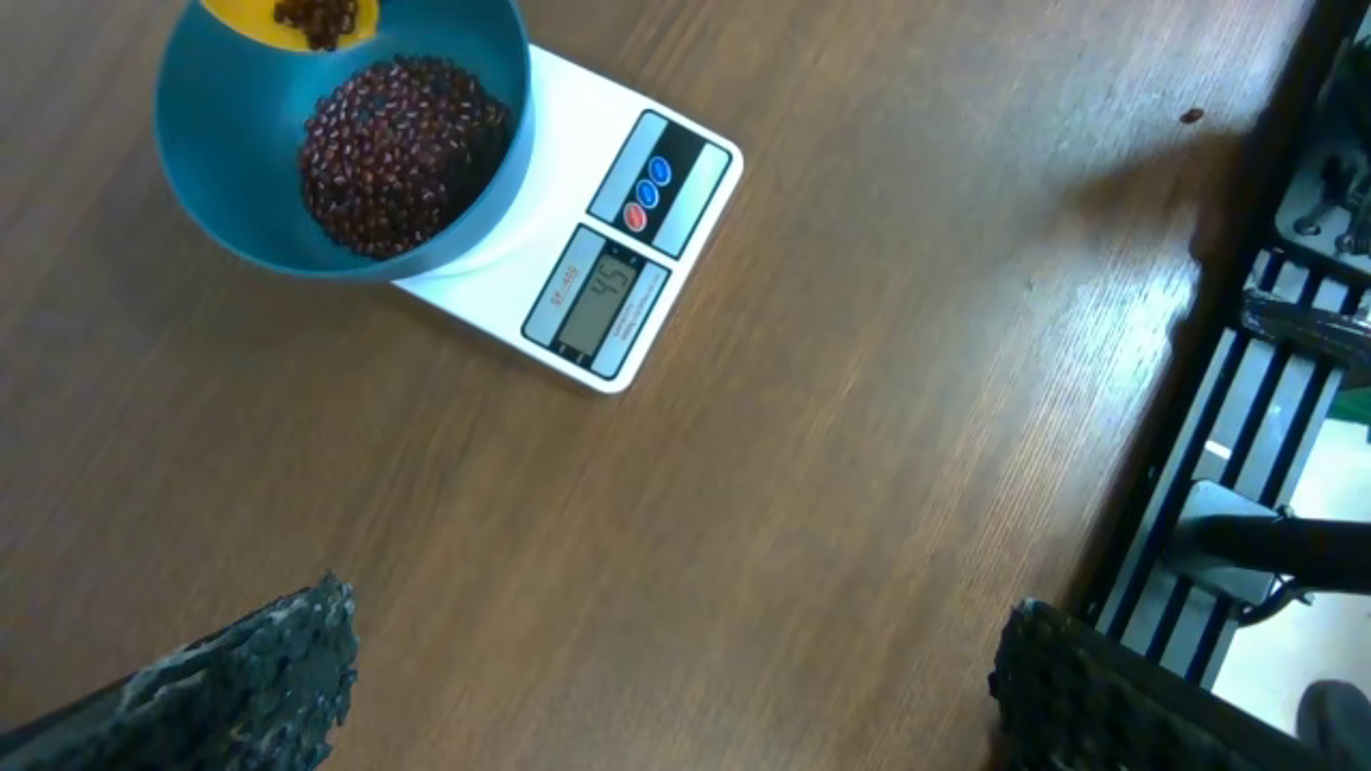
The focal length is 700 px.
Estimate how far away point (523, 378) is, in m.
0.38
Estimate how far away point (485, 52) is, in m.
0.35
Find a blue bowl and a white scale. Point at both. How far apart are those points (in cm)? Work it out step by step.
Blue bowl: pixel (240, 88), depth ≈ 33.5 cm
White scale: pixel (583, 260), depth ≈ 36.7 cm
Gap in the image plane ≈ 18.0 cm
Depth gap = 36.7 - 33.5 = 3.2 cm
Distance = √(gap in the image plane² + depth gap²) = √(18.0² + 3.2²) = 18.3 cm
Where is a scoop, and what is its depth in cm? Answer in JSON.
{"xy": [288, 35], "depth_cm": 31.5}
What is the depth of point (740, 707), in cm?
35.3
